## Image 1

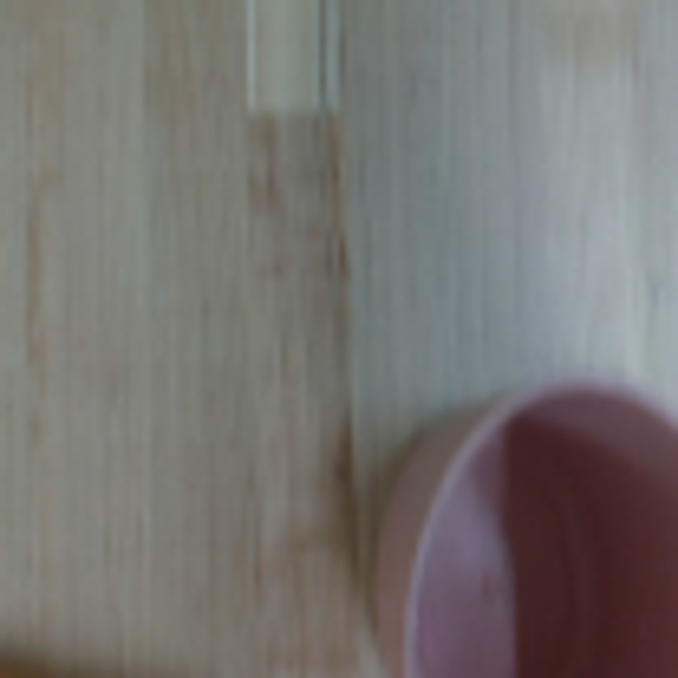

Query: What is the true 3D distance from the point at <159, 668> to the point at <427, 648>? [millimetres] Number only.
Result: 88
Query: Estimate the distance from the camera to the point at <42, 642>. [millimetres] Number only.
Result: 267
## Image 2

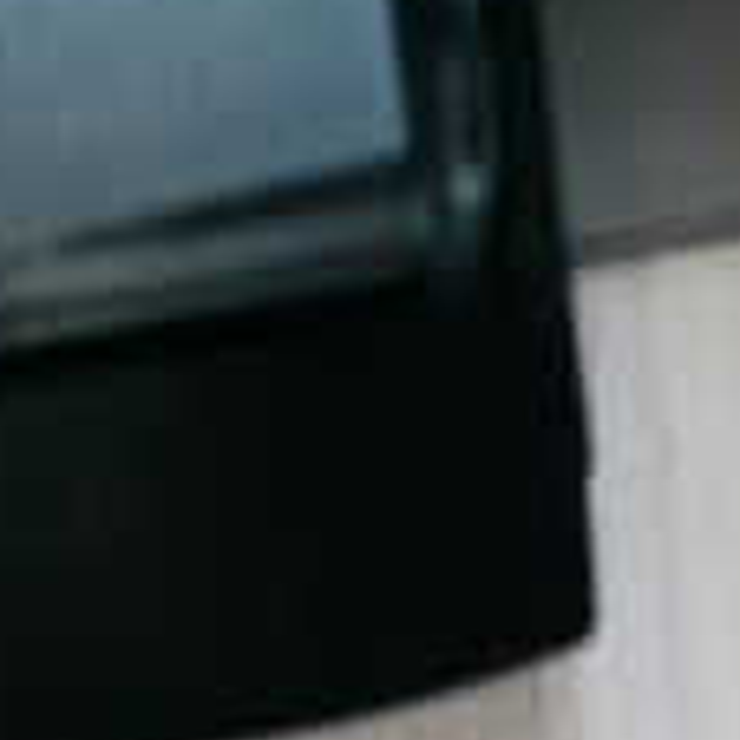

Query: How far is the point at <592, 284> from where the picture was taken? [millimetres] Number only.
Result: 185
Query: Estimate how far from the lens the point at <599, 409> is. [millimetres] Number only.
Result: 182
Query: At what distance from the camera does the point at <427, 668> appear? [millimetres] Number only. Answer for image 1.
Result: 260
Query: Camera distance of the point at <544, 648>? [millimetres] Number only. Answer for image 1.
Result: 259
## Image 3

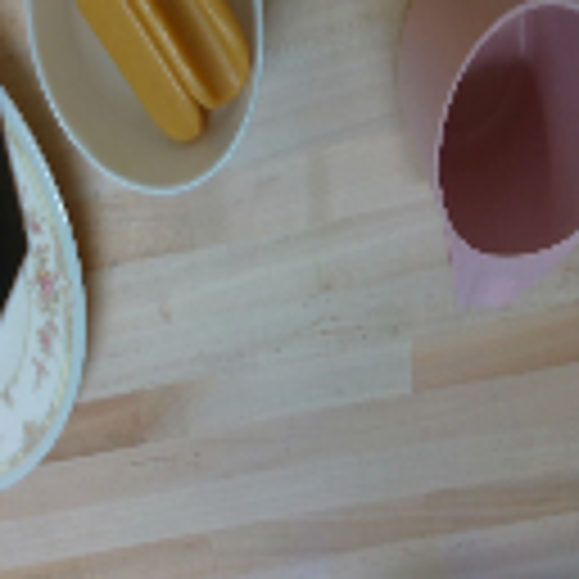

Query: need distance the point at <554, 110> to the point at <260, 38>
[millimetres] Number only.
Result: 148
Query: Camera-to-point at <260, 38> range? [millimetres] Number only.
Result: 275
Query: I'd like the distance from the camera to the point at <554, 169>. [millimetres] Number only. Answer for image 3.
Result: 267
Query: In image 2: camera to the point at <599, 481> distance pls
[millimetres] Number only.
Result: 181
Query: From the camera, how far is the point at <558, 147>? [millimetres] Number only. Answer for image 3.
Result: 272
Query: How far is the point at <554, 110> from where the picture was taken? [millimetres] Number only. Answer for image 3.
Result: 281
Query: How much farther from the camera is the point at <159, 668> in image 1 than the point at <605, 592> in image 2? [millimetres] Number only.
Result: 89
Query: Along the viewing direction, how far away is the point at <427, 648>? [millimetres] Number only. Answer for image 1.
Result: 260
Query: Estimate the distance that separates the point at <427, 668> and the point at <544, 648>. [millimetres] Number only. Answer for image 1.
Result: 38
